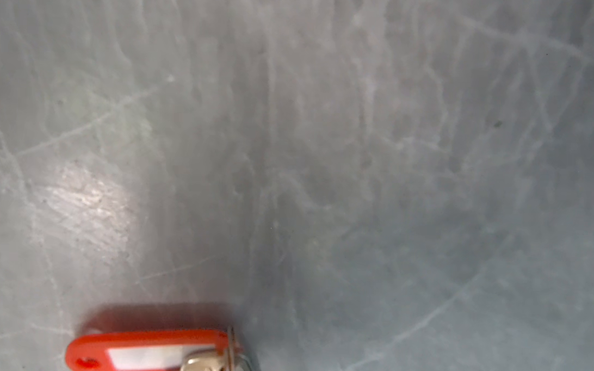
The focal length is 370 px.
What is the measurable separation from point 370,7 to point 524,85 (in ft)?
0.14

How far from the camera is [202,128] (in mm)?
83

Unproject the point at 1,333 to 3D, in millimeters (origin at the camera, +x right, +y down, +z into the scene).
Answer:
(-83, 39, 90)

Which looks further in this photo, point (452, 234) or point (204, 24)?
point (452, 234)

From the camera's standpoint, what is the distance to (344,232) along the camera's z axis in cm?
10.0

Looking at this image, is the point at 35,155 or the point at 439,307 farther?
the point at 439,307

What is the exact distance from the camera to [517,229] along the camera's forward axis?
0.361 feet

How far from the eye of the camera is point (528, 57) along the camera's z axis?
0.09m

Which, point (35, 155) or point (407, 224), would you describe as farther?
point (407, 224)

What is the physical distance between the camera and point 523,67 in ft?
0.31

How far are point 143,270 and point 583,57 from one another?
11.5 cm

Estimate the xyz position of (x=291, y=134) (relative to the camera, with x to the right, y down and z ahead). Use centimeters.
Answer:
(-0.2, -1.1, 8.8)

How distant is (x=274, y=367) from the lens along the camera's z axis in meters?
0.11

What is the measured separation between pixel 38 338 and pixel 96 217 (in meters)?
0.04

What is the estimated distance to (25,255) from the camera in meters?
0.08

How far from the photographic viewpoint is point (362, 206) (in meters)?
0.10

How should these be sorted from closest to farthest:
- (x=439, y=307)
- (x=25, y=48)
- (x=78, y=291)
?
(x=25, y=48) < (x=78, y=291) < (x=439, y=307)

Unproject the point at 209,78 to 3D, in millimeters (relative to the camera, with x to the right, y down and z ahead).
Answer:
(-20, -22, 80)

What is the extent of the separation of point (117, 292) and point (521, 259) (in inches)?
4.41

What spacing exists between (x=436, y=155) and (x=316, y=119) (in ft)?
0.10

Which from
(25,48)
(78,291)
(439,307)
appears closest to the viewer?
(25,48)

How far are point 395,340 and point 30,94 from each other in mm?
116

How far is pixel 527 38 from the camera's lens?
0.303 feet
